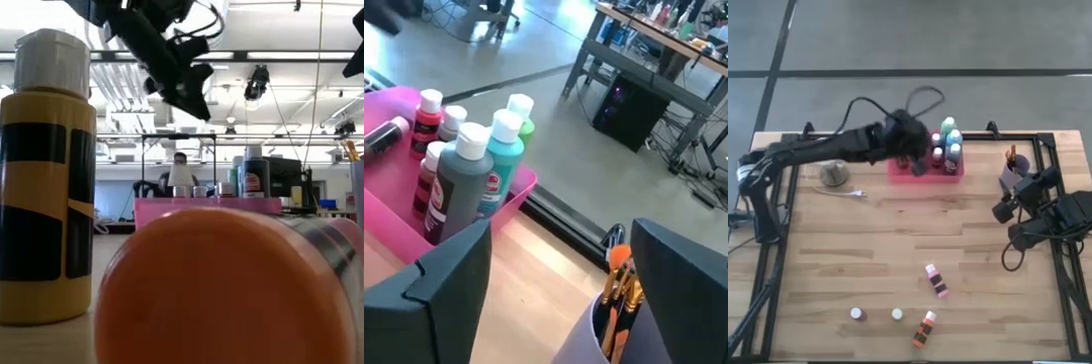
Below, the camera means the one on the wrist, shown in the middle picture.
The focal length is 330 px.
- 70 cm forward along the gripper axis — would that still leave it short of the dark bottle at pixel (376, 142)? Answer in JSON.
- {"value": false}
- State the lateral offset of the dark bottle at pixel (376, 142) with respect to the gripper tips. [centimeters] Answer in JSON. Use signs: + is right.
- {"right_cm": -22.4}
